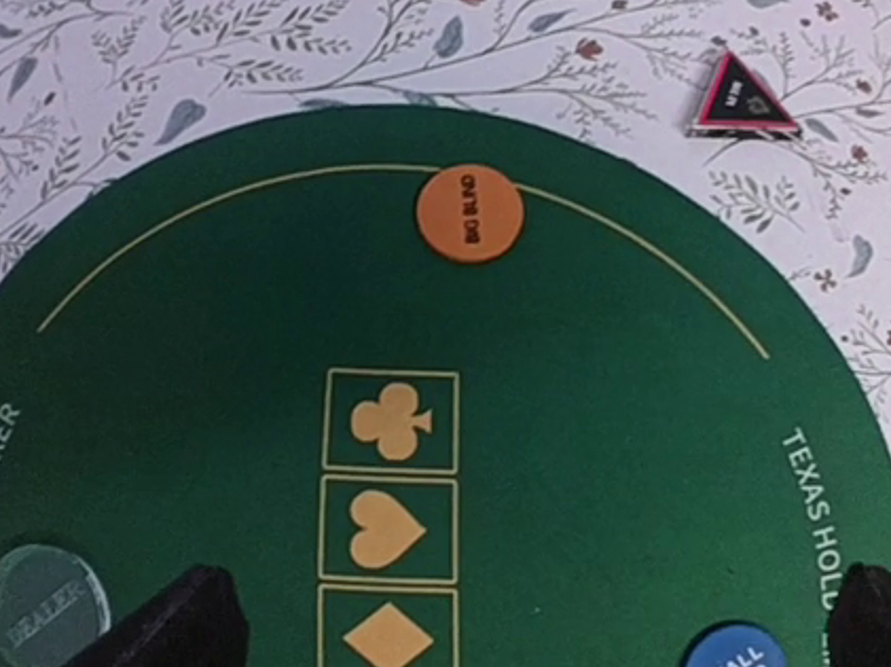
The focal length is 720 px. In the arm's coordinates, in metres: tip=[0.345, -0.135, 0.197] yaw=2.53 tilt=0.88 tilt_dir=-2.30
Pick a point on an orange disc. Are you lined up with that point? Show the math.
Orange disc: at (468, 212)
Spot straight below the gripper: (470, 580)
Offset right in the picture ≈ -0.005 m
Offset up in the picture ≈ 0.161 m
Picture right, in the arm's axes = (cos(yaw), sin(yaw)) = (cos(2.53), sin(2.53)) = (-0.819, 0.574)
Picture up, in the arm's axes = (-sin(yaw), cos(yaw)) = (-0.574, -0.819)
Move = offset right × picture right + offset up × picture up = -0.005 × (-0.819, 0.574) + 0.161 × (-0.574, -0.819) = (-0.088, -0.135) m
New position = tip + move = (0.345, -0.135) + (-0.088, -0.135) = (0.257, -0.270) m
Length of the move = √((-0.088)² + (-0.135)²) = 0.161 m
Lined up (within 0.02 m)? 0.161 ≥ 0.02, so no
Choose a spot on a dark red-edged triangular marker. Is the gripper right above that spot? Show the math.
Dark red-edged triangular marker: at (741, 106)
Spot straight below the gripper: (470, 580)
Offset right in the picture ≈ 0.136 m
Offset up in the picture ≈ 0.231 m
Picture right, in the arm's axes = (cos(yaw), sin(yaw)) = (cos(2.53), sin(2.53)) = (-0.819, 0.574)
Picture up, in the arm's axes = (-sin(yaw), cos(yaw)) = (-0.574, -0.819)
Move = offset right × picture right + offset up × picture up = 0.136 × (-0.819, 0.574) + 0.231 × (-0.574, -0.819) = (-0.244, -0.111) m
New position = tip + move = (0.345, -0.135) + (-0.244, -0.111) = (0.101, -0.246) m
Length of the move = √((-0.244)² + (-0.111)²) = 0.268 m
Lined up (within 0.02 m)? 0.268 ≥ 0.02, so no
